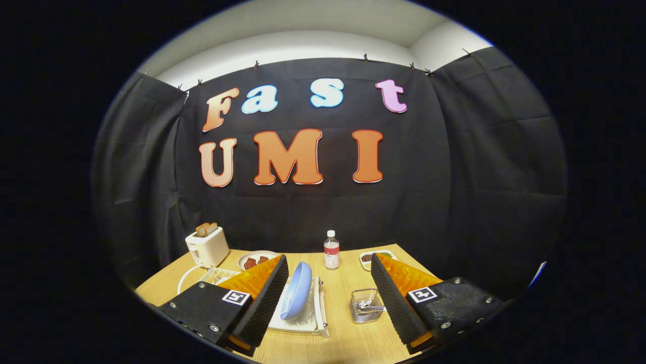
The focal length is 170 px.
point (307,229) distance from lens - 804 millimeters
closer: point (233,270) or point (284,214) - point (233,270)
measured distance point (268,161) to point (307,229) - 435 millimeters
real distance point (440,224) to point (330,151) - 777 millimeters
